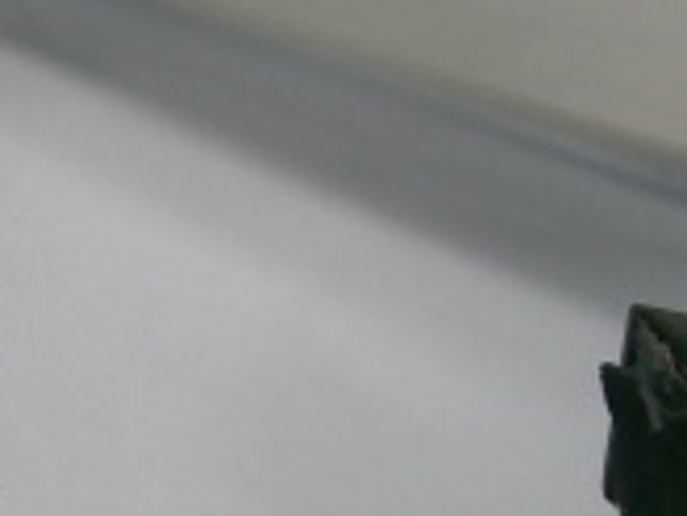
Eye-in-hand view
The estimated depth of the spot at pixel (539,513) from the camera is 20.8 cm.
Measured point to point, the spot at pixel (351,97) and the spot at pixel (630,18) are 8.7 cm apart.
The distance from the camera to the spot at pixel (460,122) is 29.0 cm.
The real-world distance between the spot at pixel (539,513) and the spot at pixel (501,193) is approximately 9.8 cm.
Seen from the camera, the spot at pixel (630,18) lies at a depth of 28.3 cm.
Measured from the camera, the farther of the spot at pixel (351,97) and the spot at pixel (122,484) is the spot at pixel (351,97).
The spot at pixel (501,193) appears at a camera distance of 27.1 cm.
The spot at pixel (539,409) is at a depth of 22.5 cm.
